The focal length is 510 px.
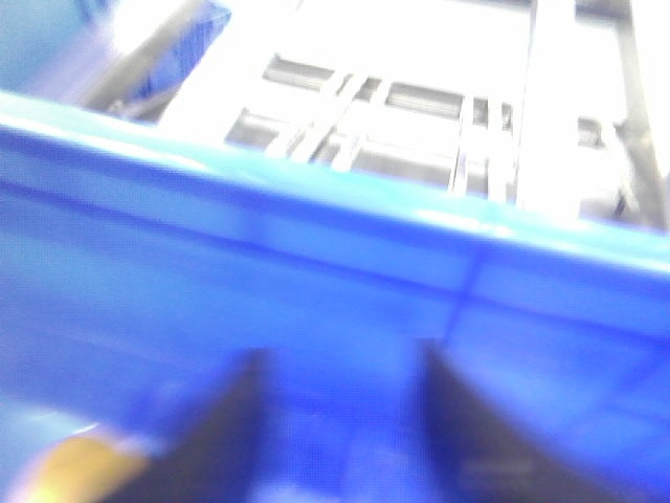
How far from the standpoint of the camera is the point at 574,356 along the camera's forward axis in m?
0.184

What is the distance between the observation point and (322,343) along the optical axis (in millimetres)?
224

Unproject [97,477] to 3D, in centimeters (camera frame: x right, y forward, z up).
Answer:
(-8.2, 18.2, -8.3)

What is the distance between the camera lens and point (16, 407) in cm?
26.6

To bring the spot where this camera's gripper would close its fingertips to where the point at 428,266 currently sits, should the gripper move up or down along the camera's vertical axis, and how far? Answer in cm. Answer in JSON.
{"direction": "up", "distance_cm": 2.3}

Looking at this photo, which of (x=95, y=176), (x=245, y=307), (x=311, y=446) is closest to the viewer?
(x=95, y=176)

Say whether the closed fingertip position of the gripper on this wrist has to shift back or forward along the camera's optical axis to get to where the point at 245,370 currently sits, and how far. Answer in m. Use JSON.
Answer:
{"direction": "back", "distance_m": 0.017}

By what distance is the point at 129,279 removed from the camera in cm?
22.4

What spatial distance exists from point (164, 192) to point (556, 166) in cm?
35.2

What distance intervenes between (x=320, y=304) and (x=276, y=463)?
0.106 metres

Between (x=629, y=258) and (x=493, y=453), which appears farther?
(x=629, y=258)

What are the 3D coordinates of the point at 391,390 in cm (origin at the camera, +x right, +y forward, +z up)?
(2.8, 24.3, -7.1)

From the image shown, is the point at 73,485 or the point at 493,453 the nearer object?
the point at 493,453

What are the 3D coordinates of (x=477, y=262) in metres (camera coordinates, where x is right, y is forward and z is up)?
(0.045, 0.158, -0.007)

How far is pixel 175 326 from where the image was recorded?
0.819ft

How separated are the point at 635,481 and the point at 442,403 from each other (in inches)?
8.60

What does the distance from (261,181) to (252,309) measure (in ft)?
0.253

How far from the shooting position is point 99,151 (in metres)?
0.163

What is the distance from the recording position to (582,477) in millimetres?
65

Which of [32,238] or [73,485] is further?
[32,238]

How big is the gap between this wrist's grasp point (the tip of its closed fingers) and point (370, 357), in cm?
10.9

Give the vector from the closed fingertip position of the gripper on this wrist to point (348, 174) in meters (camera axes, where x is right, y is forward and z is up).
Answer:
(0.002, 0.042, 0.052)

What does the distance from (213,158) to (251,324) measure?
0.091 meters

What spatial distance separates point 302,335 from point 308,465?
79mm

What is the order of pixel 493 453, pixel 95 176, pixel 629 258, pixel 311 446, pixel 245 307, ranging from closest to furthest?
pixel 493 453 < pixel 629 258 < pixel 95 176 < pixel 245 307 < pixel 311 446

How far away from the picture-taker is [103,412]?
0.876ft

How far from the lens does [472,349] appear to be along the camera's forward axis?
197 millimetres
